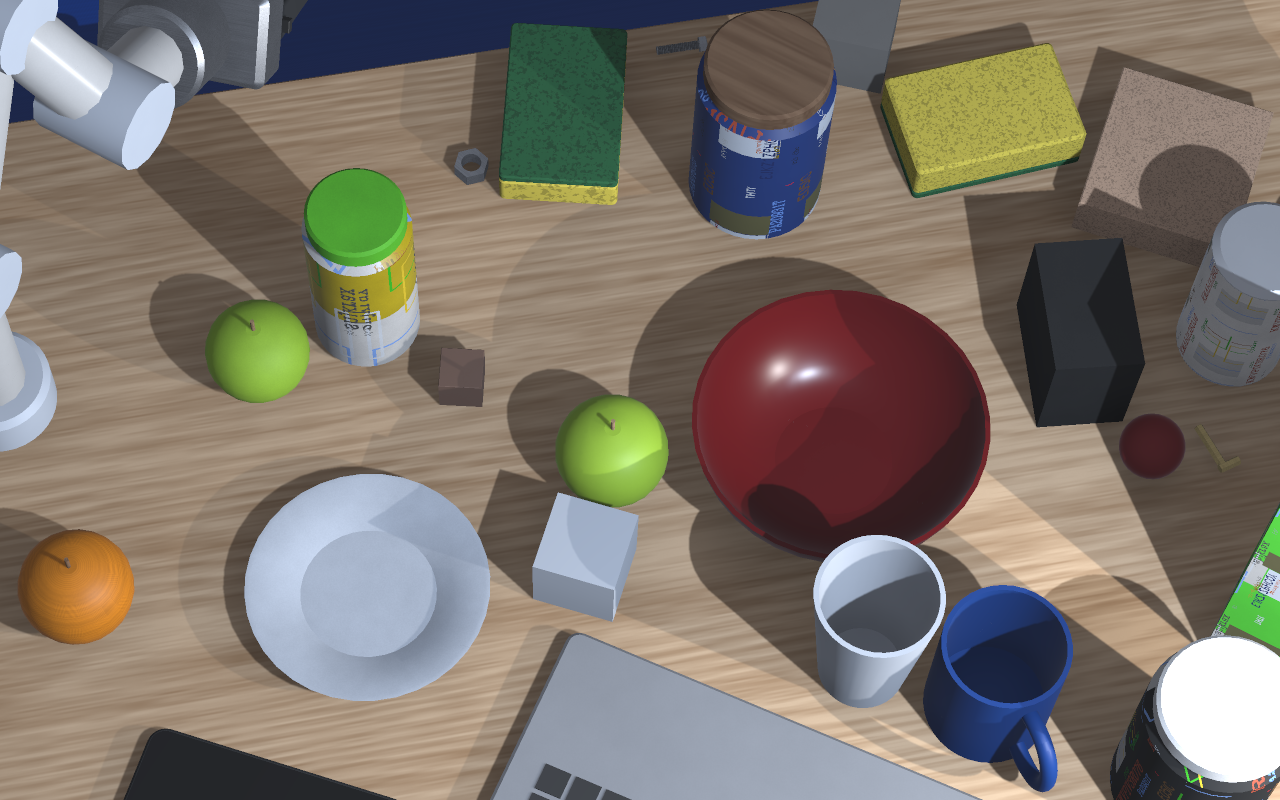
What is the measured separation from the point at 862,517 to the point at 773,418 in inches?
3.28

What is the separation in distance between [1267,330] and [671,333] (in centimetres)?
36.2

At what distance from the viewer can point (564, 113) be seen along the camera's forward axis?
1911 mm

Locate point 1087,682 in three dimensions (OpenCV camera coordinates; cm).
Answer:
(26.3, 16.6, 178.4)

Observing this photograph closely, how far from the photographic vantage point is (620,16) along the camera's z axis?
222.8cm

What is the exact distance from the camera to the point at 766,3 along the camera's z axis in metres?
2.251

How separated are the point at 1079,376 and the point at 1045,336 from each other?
3.3 centimetres

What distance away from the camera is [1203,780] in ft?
5.355

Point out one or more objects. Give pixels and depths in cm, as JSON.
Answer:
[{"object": "mug", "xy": [1003, 667], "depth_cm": 178.3}, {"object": "sponge", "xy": [563, 114], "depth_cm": 191.1}]

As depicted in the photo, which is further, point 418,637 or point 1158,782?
point 418,637

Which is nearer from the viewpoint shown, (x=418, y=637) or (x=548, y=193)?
(x=418, y=637)

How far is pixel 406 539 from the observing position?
5.931ft

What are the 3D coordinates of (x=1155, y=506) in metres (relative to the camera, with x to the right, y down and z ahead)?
(0.312, 0.064, 1.835)

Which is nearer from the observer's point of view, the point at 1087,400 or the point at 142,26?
the point at 142,26

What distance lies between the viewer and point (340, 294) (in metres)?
1.774

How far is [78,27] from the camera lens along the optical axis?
210.6 centimetres

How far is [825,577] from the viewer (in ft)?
5.584

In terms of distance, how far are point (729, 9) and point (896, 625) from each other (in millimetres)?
643
